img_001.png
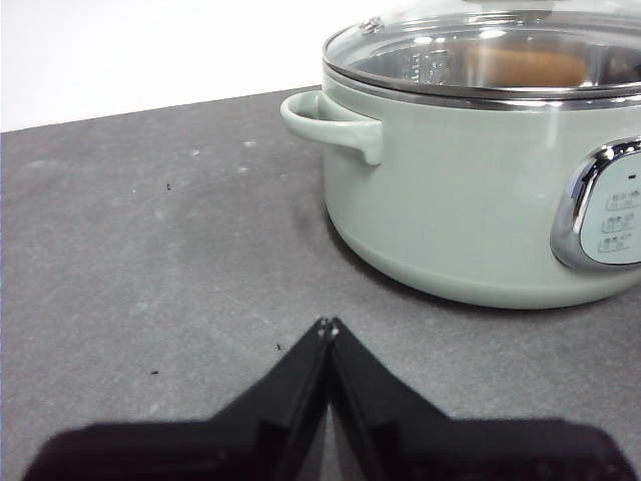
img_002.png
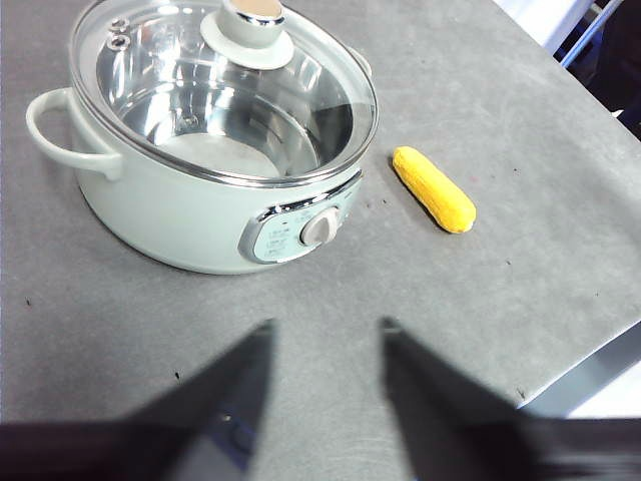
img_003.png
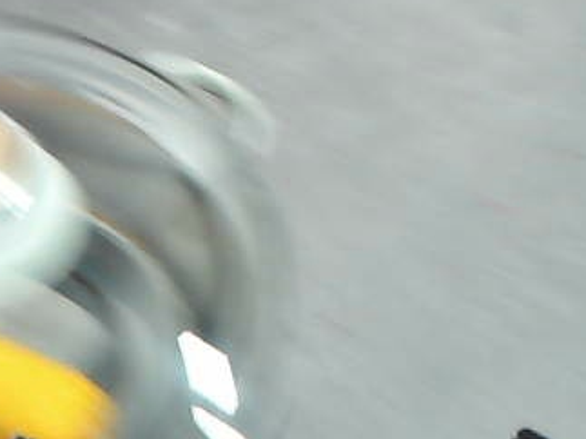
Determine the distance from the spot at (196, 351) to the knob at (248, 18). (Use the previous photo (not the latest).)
Approx. 25.0 centimeters.
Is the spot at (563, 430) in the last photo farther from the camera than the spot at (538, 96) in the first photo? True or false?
True.
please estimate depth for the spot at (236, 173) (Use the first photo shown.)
Approx. 47.9 centimeters.
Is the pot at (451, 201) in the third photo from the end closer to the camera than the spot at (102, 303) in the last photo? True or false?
True.
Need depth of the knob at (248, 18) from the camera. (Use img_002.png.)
Approx. 31.3 centimeters.
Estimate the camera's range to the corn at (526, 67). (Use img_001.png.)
Approx. 36.3 centimeters.
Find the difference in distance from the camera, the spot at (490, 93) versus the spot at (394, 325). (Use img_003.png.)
Approx. 14.3 centimeters.
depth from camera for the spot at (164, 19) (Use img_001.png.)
Approx. 63.5 centimeters.
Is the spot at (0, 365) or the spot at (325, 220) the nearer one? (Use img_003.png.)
The spot at (0, 365).
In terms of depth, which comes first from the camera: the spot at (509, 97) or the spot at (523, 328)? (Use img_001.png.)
The spot at (509, 97).
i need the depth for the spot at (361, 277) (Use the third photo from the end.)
Approx. 32.4 centimeters.
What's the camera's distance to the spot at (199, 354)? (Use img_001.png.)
Approx. 27.6 centimeters.
